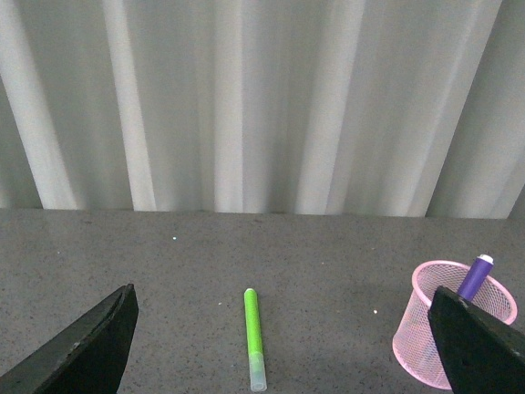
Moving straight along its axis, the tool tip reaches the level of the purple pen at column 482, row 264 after 8.3 inches.
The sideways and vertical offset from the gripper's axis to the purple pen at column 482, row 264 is 8.8 inches right and 5.6 inches down.
